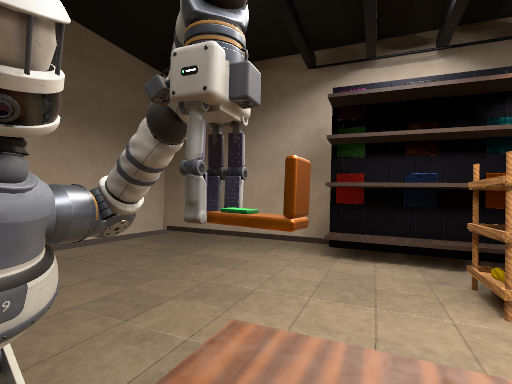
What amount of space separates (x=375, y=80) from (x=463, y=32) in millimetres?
1699

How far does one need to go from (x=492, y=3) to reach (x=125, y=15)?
655.0 cm

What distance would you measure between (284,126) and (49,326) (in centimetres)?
576.7

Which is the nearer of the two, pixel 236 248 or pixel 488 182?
pixel 488 182

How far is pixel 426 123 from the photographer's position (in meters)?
4.694

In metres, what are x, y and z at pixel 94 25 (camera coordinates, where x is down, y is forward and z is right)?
(-3.393, 5.765, -3.291)

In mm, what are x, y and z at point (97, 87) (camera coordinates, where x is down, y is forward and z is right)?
(-2260, 6119, -3428)

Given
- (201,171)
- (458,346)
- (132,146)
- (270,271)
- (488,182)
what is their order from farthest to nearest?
(270,271), (488,182), (458,346), (132,146), (201,171)

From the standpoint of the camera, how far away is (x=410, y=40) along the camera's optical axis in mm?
5768

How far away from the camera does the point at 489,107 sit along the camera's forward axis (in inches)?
173.36

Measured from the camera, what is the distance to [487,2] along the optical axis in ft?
15.721

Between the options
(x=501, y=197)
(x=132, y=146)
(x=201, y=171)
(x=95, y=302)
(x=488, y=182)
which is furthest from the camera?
(x=501, y=197)

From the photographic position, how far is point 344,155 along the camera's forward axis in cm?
518.8

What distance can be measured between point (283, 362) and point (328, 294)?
281.5 centimetres

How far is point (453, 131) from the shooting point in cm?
408.9

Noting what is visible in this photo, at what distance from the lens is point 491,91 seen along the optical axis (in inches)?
171.24

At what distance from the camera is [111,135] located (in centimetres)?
646.4

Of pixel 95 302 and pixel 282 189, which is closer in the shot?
pixel 95 302

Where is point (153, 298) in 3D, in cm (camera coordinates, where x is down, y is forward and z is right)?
(101.9, 270.7, -98.1)

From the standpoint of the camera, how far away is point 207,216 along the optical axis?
0.885 ft

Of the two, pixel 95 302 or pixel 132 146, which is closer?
pixel 132 146

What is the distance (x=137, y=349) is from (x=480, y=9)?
7.060 metres

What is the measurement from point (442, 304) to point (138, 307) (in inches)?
112.82
